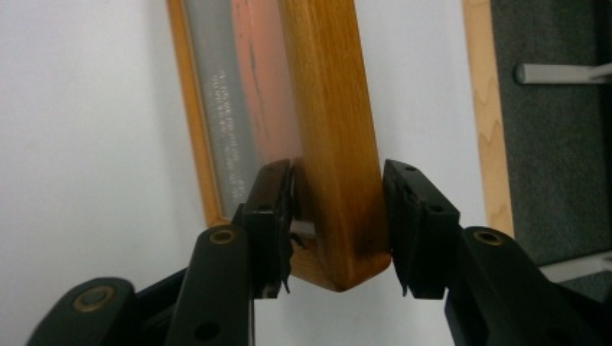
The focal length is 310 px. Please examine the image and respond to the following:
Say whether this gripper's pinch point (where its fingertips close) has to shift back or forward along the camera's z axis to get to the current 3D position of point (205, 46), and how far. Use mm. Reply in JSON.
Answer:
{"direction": "forward", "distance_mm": 48}

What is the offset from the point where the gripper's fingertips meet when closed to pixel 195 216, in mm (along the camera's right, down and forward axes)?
(-75, 20, 76)

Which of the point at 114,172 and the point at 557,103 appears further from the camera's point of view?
the point at 557,103

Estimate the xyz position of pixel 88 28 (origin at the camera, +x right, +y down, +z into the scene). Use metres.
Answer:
(-0.118, -0.079, 0.170)

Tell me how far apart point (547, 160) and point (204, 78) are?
1.49 meters

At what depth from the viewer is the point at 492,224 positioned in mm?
285

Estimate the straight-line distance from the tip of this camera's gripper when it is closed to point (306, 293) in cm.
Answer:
12.5

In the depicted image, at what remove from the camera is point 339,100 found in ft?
0.28

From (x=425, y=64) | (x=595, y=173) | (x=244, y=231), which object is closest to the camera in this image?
(x=244, y=231)

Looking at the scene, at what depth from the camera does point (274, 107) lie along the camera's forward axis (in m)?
0.10

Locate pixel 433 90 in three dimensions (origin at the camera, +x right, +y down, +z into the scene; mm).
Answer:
(101, -65, 245)

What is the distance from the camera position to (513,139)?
3.892 feet

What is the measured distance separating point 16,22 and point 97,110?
5.5cm

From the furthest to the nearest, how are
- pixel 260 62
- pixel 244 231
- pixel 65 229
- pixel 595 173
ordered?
pixel 595 173, pixel 65 229, pixel 260 62, pixel 244 231

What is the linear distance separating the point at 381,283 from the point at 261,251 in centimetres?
18.2

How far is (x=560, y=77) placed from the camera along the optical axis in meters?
1.23

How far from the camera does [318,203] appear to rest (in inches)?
3.43

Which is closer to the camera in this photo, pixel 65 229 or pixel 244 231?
pixel 244 231

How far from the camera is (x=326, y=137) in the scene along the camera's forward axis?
0.272 feet

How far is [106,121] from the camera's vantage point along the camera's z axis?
17.3cm

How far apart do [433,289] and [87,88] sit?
192mm

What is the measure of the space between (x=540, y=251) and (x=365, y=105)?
150.6 centimetres

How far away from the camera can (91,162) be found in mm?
170

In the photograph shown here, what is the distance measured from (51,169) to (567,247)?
66.38 inches

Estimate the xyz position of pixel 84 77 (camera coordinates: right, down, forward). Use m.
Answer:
(-0.120, -0.052, 0.169)

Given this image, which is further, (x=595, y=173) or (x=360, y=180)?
(x=595, y=173)

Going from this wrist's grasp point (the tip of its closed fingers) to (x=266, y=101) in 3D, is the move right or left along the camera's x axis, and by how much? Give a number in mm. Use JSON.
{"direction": "left", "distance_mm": 22}
